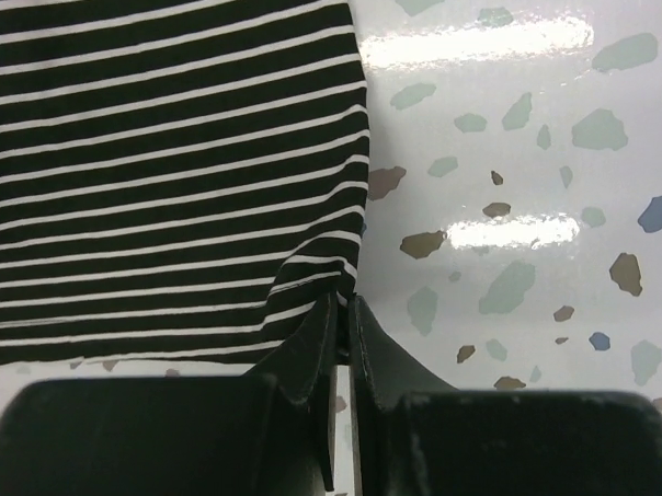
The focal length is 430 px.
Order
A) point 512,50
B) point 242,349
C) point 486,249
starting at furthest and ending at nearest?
point 242,349 > point 486,249 > point 512,50

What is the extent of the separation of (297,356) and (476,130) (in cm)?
11.4

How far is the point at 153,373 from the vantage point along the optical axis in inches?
8.38

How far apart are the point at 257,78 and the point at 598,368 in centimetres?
18.4

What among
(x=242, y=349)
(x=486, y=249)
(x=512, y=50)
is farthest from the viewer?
(x=242, y=349)

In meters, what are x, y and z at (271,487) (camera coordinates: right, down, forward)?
(-0.006, 0.023, 0.042)

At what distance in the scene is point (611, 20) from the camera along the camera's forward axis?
0.468 ft

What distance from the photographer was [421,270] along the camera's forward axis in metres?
0.178

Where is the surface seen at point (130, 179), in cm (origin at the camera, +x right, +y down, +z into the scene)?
(-8.2, -2.8, 18.0)

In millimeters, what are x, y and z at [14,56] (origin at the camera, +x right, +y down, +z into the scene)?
(-121, -73, 169)

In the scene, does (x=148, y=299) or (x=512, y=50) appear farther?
(x=148, y=299)

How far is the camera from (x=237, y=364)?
200 millimetres

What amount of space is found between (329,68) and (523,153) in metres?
0.079

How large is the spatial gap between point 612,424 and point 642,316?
177mm

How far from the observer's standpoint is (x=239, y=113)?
0.165m

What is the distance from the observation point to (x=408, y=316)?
0.606ft

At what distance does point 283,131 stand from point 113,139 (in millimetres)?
70

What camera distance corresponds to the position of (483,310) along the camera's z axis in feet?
0.587

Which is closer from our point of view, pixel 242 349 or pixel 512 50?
pixel 512 50

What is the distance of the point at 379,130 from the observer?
0.164 metres

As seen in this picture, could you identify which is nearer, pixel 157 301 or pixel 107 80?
pixel 107 80

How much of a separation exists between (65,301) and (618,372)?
0.250 meters

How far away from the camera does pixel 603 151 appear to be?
155 millimetres
